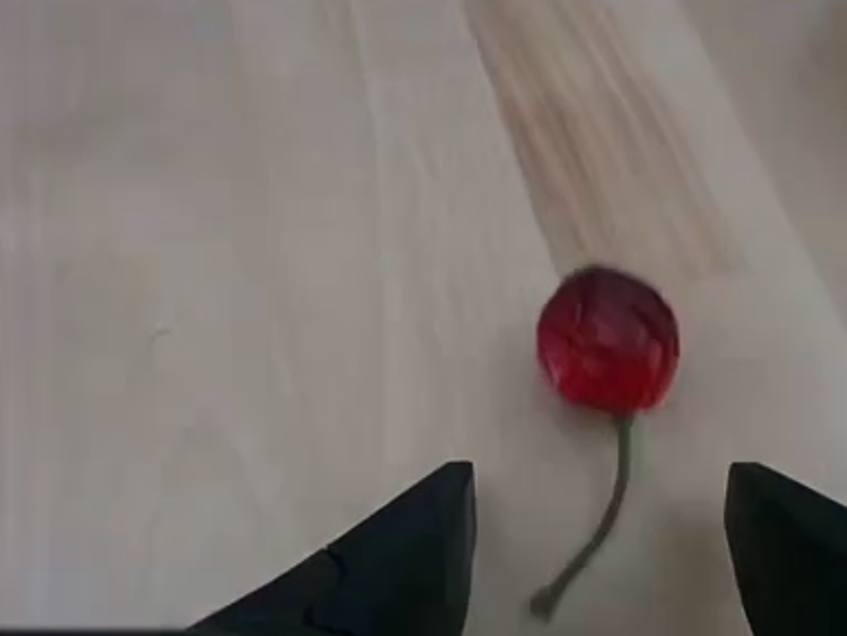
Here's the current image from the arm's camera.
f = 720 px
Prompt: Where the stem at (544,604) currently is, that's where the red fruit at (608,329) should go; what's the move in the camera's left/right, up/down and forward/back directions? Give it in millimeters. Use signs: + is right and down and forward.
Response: -11, +41, -10

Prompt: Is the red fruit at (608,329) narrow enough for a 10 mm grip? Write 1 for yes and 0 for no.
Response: 0

